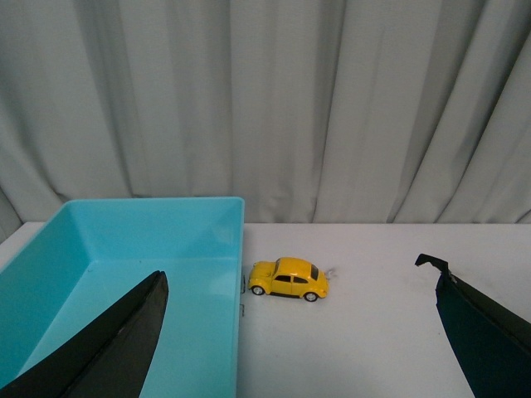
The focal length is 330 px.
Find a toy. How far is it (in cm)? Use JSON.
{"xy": [290, 277], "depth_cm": 42.1}
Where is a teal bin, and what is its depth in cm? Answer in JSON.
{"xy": [98, 246], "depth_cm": 48.5}
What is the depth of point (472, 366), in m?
0.084
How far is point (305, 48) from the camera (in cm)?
40.8
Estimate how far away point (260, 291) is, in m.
0.438
